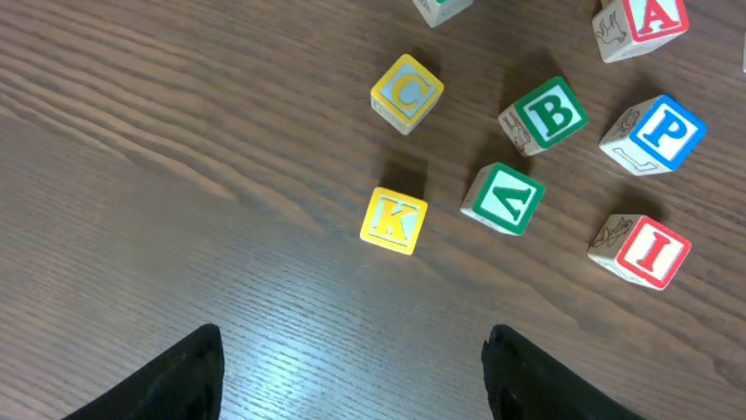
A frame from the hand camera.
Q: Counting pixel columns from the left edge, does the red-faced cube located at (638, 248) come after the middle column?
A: yes
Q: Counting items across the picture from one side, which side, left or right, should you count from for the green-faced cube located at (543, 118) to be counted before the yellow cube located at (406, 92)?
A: right
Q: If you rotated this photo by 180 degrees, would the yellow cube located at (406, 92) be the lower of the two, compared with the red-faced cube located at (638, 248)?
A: yes
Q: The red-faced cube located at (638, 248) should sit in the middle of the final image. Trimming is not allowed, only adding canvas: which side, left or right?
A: right
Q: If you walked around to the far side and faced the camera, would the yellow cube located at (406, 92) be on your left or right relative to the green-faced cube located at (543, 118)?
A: right
